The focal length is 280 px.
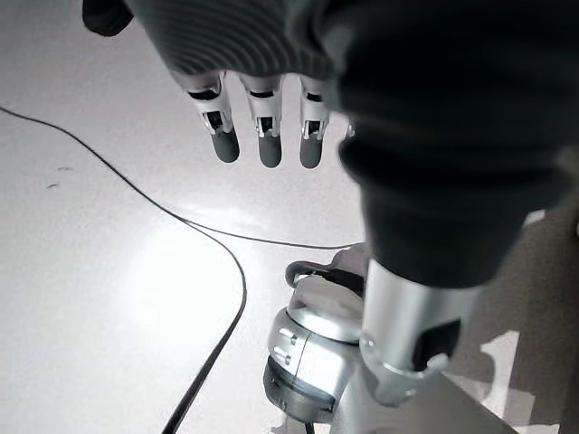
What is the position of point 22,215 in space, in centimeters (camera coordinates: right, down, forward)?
(-64.9, -5.4, 68.8)

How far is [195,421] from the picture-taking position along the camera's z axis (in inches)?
23.55

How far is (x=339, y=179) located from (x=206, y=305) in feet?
1.304

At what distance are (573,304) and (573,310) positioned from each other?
0.012 metres

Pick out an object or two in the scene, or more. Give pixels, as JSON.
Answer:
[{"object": "cable", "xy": [180, 217]}]

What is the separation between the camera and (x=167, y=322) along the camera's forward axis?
0.622m

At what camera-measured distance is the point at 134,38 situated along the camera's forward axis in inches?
25.40

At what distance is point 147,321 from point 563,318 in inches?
33.69

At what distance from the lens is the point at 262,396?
584 mm

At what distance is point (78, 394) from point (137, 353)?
0.192 meters

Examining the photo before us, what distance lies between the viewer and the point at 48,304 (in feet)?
2.213

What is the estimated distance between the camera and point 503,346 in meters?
0.549

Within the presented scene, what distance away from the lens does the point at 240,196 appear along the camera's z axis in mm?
611

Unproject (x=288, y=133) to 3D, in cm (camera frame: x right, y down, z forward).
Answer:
(0.6, -22.8, 60.3)

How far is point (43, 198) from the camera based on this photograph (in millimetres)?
678
